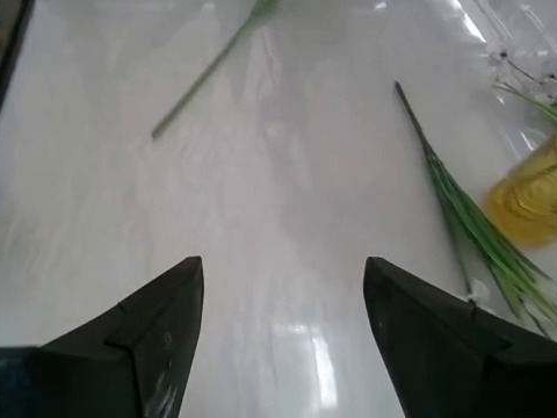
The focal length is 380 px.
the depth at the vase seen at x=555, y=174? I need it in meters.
about 0.269 m

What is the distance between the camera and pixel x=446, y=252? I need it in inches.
about 11.6 in

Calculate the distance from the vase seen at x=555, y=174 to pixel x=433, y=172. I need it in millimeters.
about 86 mm

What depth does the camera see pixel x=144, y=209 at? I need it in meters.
about 0.269 m

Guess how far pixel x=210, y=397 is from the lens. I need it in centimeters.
about 21.2 cm

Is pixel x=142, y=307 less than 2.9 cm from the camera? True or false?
false

